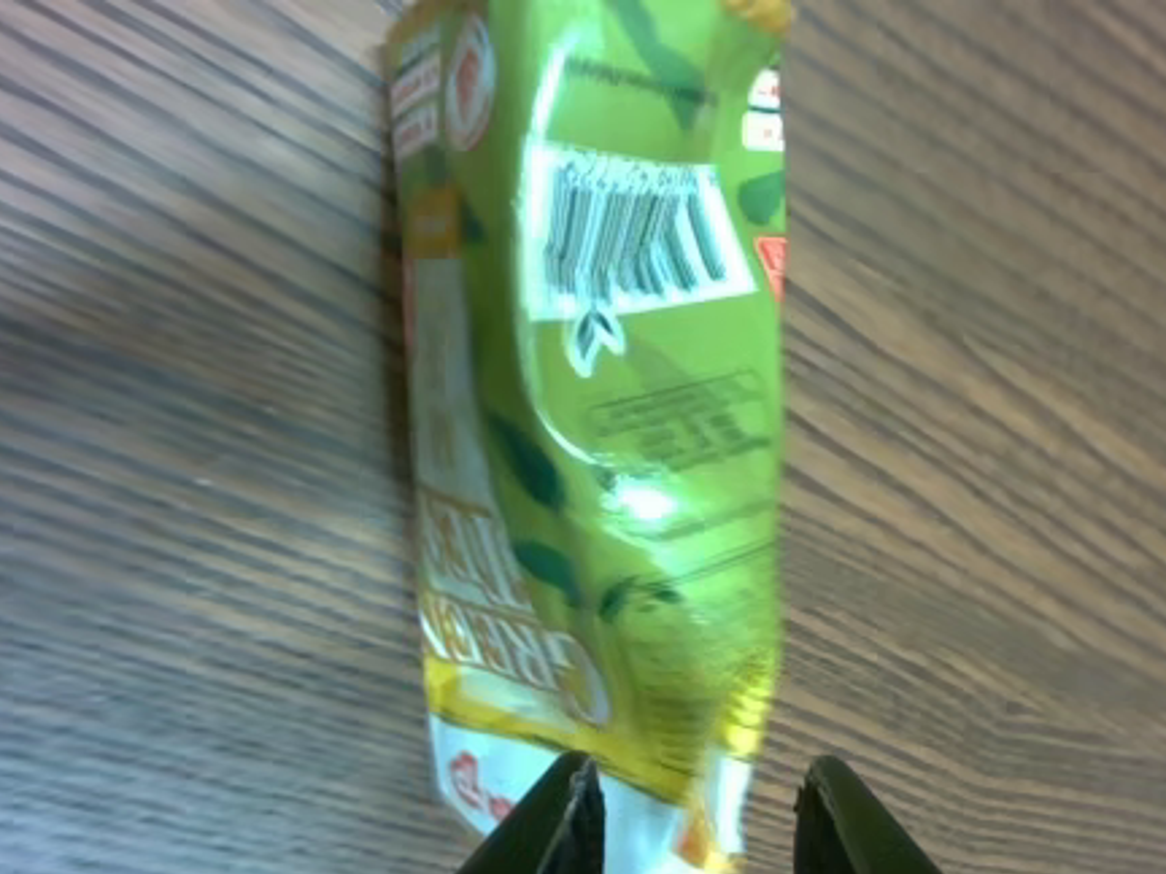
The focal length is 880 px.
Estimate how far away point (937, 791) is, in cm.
21.6
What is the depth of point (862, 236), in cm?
18.5
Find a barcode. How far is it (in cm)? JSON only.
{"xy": [635, 252], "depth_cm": 9.9}
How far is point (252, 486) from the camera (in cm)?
14.4
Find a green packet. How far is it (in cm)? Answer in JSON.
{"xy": [587, 109], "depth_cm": 9.6}
